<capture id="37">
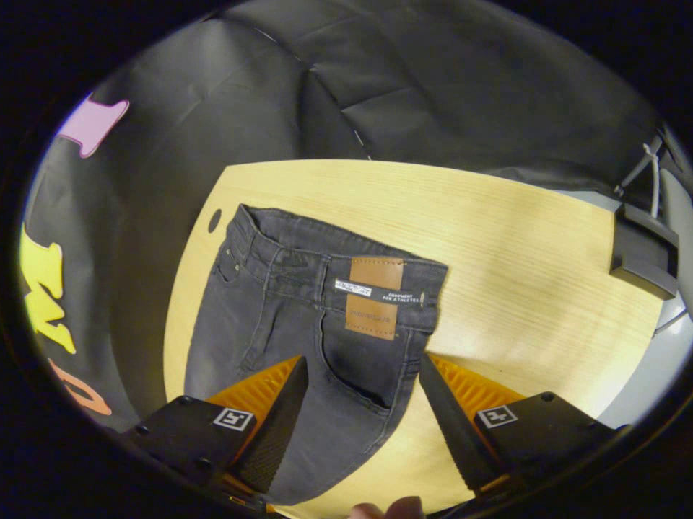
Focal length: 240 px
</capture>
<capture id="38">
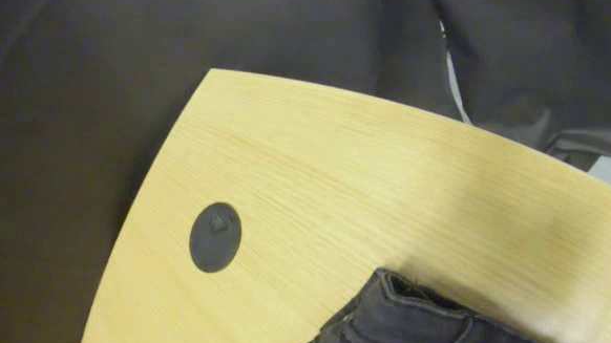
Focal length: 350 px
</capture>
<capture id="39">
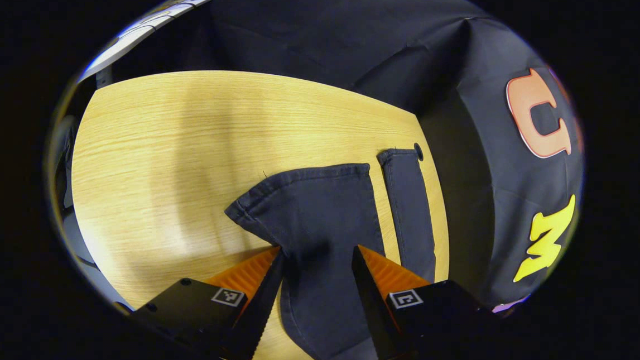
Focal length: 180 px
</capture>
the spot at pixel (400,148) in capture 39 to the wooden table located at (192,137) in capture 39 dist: 35.3 cm
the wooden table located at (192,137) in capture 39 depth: 11.2 cm
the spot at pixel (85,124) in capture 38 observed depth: 26.8 cm
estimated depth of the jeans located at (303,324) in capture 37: 18.2 cm
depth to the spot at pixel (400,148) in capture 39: 33.7 cm
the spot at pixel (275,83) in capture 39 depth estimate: 17.7 cm
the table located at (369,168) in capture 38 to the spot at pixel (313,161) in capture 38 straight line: 4.2 cm
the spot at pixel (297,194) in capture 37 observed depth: 26.8 cm
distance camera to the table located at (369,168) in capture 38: 20.2 cm
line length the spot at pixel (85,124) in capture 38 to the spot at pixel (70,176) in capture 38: 5.9 cm
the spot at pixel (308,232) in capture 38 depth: 20.7 cm
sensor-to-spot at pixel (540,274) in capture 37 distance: 10.7 cm
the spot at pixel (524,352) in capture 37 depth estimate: 9.9 cm
